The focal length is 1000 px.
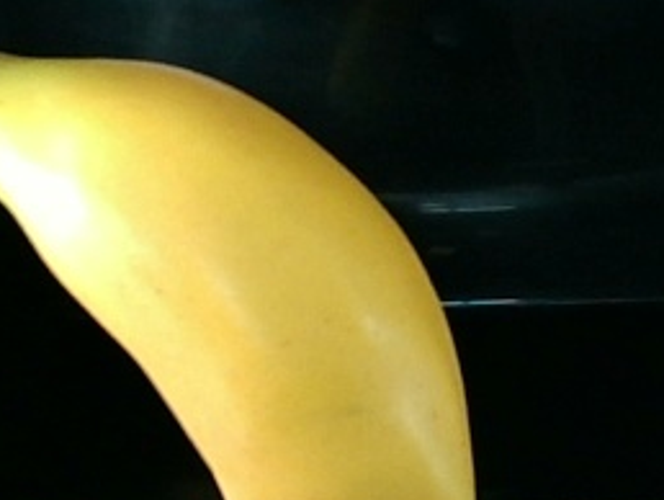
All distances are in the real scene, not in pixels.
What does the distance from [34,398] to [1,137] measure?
23.7 cm

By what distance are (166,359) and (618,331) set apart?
0.873 feet

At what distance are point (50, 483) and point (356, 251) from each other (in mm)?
229

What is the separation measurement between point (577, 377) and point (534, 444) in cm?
3.6

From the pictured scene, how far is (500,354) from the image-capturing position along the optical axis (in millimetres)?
358

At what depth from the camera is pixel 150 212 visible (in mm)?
123

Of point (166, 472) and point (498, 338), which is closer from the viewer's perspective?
point (166, 472)

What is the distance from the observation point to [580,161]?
346 millimetres

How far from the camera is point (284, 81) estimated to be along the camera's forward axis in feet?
1.113

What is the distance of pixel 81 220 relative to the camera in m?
0.126

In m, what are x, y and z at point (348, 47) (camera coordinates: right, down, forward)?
(0.006, -0.068, 0.331)

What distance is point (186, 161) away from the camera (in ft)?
0.414

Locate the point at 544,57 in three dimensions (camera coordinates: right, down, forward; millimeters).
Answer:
(72, -65, 328)

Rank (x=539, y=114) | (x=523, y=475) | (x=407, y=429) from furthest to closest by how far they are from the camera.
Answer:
1. (x=539, y=114)
2. (x=523, y=475)
3. (x=407, y=429)

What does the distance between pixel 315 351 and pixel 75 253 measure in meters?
0.032

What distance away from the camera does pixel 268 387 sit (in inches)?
4.99

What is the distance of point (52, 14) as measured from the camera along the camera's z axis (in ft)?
1.089

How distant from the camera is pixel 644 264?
1.201 feet

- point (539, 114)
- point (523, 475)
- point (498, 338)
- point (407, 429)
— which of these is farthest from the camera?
point (498, 338)

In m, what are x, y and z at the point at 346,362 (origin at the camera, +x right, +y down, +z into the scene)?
(0.002, 0.014, 0.127)

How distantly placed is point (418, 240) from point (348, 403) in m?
0.243

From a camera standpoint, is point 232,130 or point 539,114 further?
point 539,114

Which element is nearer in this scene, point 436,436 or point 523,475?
point 436,436
